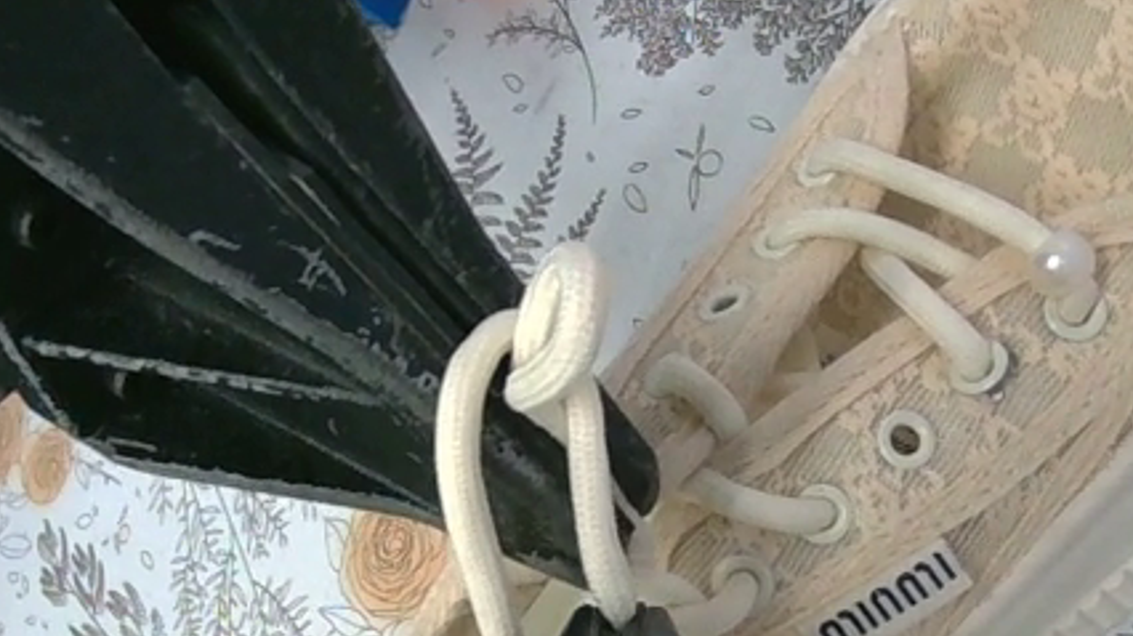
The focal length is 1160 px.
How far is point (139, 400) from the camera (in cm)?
16.3
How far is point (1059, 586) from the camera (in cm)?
17.9
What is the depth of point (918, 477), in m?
0.17
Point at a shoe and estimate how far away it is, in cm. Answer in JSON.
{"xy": [996, 355], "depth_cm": 16.7}
